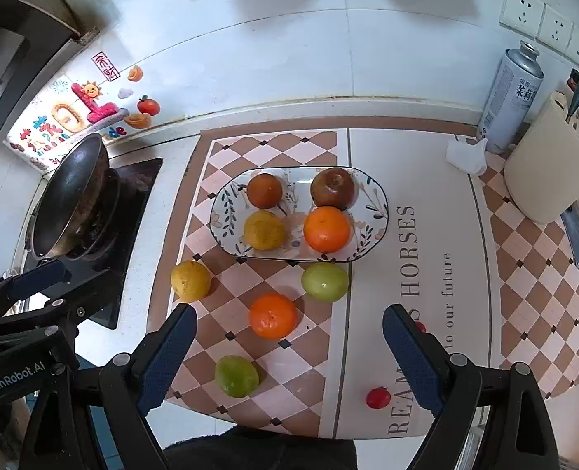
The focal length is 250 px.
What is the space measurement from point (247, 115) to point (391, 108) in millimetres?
293

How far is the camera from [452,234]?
33.5cm

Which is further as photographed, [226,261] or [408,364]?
[226,261]

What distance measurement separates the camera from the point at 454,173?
1.220ft

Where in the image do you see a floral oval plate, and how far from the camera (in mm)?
(377, 212), 356 mm

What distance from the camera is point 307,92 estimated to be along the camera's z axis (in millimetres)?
435

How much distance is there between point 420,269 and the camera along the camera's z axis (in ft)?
1.077

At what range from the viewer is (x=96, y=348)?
381mm

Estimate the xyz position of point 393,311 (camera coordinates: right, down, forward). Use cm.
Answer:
(4.6, 3.3, 10.1)

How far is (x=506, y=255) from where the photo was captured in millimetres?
299

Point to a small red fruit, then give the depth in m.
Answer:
(378,398), 0.253 m

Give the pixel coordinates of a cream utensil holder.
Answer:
(554, 171)

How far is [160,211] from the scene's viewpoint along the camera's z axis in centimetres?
47.0

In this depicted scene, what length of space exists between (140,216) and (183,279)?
24.2 cm

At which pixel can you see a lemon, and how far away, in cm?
[191, 280], 33.6 cm

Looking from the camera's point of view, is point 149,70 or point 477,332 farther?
point 149,70

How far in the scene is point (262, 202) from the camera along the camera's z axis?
373 mm

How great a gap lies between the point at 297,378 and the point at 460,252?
0.300m

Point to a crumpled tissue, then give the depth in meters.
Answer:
(466, 157), 0.367 meters

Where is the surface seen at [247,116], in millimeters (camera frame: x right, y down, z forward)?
(-89, -249, 487)

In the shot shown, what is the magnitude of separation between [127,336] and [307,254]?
0.367 meters

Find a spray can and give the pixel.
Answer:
(511, 97)
